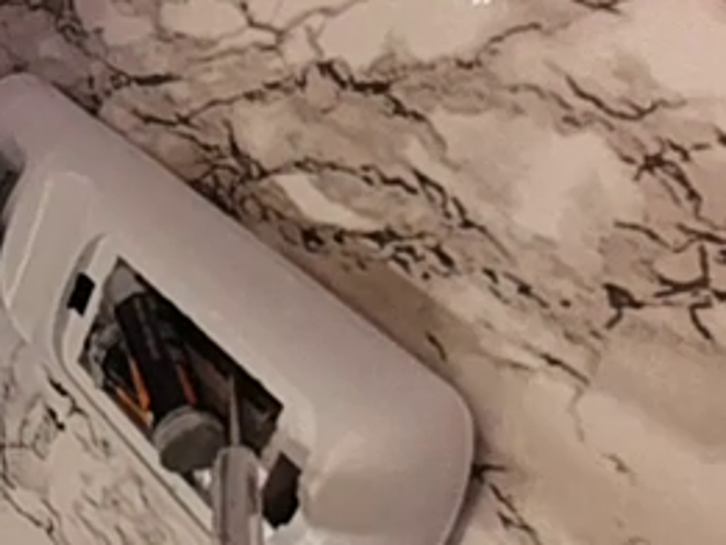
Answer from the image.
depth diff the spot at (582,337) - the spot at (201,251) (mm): -21
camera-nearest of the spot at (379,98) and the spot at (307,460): spot at (307,460)
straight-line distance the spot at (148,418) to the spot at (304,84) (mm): 62
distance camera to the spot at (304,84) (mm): 162
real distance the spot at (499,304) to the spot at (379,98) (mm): 39
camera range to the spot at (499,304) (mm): 137
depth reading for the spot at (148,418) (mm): 148
